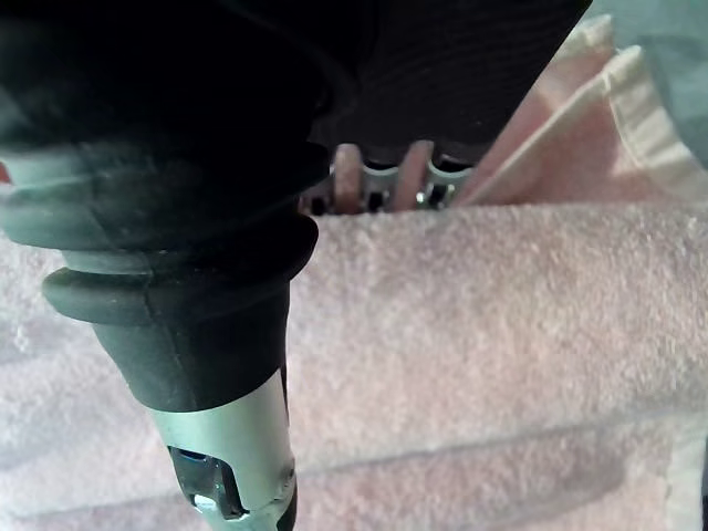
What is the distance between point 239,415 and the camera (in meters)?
0.062

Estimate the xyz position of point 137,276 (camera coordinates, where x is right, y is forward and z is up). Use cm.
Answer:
(-3.0, 4.9, 0.0)

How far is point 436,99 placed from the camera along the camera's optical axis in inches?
2.80

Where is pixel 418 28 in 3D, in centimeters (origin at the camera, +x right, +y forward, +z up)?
(1.1, 5.2, 3.8)

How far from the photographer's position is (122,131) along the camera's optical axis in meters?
0.039

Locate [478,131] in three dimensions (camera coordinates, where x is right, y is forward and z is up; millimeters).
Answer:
(33, 84, 37)

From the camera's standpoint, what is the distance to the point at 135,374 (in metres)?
0.056

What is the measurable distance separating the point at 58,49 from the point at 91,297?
32mm

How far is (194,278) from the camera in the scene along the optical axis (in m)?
0.049

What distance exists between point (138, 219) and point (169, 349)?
0.021 metres

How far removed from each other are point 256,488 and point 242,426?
0.018 m

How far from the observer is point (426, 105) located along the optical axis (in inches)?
2.86

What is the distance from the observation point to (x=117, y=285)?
4.9cm

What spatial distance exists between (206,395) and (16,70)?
0.160ft

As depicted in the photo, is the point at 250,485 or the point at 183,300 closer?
the point at 183,300

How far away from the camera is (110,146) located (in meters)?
0.039

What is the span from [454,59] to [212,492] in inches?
3.75

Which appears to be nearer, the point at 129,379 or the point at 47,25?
the point at 47,25

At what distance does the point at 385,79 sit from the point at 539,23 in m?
0.027

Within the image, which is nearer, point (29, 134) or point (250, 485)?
point (29, 134)

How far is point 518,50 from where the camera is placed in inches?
2.40
